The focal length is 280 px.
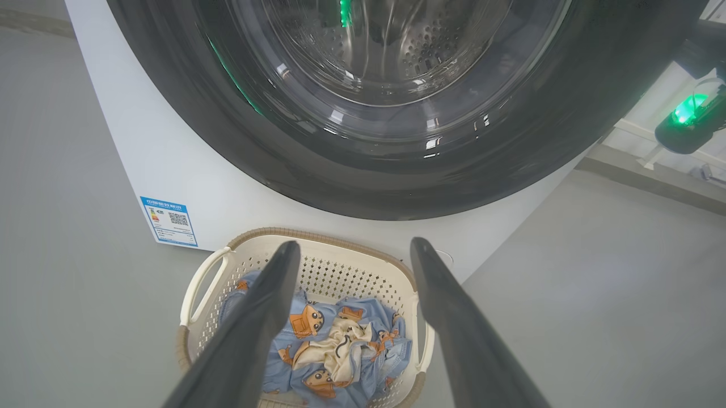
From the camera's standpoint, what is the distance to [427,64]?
0.312 meters

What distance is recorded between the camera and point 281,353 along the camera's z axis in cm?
36.8

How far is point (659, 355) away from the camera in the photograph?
1.914 ft

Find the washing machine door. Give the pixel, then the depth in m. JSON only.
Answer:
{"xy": [397, 175], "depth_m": 0.326}

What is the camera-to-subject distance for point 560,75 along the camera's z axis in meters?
0.255

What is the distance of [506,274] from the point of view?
648 mm

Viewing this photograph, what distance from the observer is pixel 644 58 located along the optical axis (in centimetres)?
21.8

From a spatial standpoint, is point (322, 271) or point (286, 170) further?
point (322, 271)

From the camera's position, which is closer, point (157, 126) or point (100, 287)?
point (157, 126)

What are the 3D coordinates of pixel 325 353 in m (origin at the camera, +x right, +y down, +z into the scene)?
(-0.049, 0.214, 0.374)

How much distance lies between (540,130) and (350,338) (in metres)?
0.341

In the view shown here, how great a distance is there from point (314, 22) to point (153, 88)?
0.592 ft

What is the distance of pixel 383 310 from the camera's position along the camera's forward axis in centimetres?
43.8

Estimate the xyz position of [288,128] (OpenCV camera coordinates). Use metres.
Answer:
(-0.077, -0.071, 0.296)

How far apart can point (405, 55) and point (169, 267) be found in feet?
1.622

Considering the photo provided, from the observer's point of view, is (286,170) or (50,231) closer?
(286,170)

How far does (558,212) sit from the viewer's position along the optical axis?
0.888 metres

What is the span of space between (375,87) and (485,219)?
0.259 meters
